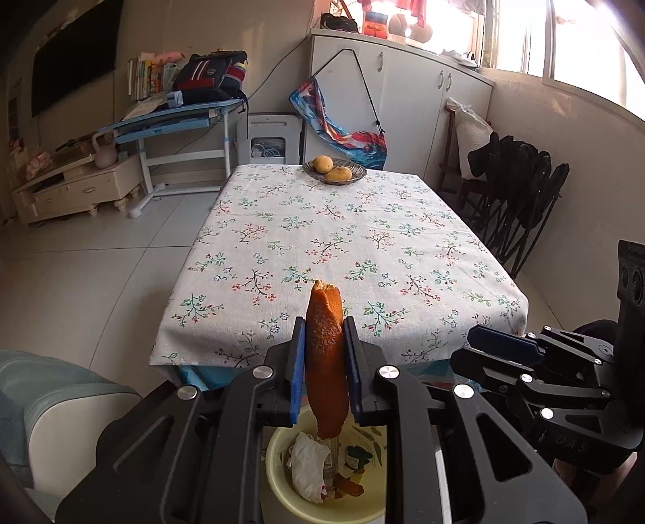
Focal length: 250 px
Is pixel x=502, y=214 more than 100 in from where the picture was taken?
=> Nope
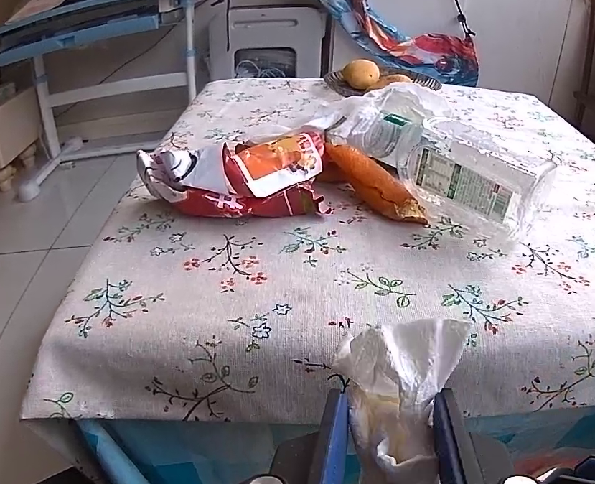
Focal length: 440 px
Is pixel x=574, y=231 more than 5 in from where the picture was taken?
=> Yep
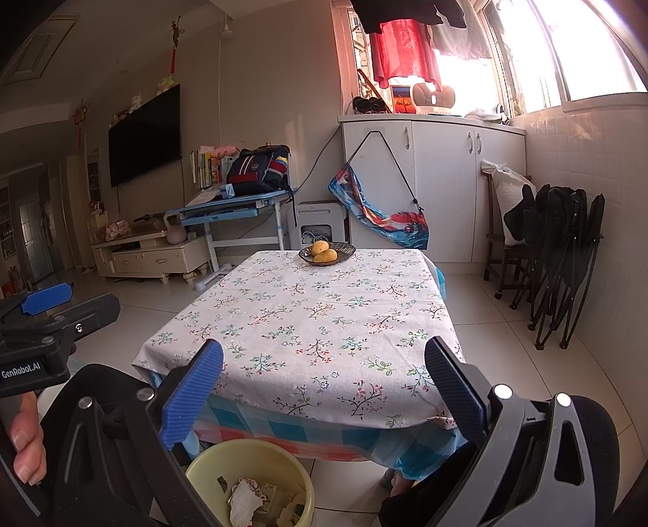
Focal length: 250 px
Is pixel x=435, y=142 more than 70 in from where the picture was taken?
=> Nope
